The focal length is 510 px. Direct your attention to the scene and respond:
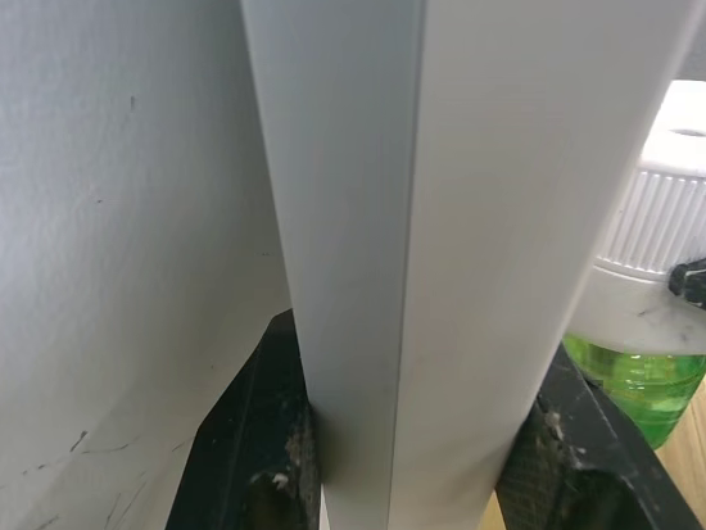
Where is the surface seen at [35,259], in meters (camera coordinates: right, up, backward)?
(-0.040, 0.001, -0.064)

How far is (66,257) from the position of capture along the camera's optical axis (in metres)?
0.067

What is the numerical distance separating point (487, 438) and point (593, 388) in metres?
0.015

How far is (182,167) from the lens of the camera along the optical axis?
7.8cm

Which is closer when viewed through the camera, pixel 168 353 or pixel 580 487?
pixel 580 487

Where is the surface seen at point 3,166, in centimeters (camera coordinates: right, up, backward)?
(-4.0, 1.1, -5.8)

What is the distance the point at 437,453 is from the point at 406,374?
1.6 centimetres

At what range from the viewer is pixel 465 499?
7.4 centimetres

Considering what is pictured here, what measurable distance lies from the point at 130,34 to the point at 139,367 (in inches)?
1.98

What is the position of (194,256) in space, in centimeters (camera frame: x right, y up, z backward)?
(-2.6, 0.1, -8.4)

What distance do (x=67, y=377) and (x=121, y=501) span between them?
0.103 ft

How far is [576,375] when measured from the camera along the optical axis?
0.065 meters

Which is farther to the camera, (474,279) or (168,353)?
(168,353)

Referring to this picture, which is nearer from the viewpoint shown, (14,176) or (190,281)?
(14,176)

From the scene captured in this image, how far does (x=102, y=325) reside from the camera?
7.5cm

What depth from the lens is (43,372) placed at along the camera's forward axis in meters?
0.069

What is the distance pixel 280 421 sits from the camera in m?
0.061

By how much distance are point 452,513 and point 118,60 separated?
0.080 metres

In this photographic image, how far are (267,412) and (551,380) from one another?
0.036 m

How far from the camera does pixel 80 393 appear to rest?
7.5 cm

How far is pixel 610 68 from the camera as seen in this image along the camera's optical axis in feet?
0.129
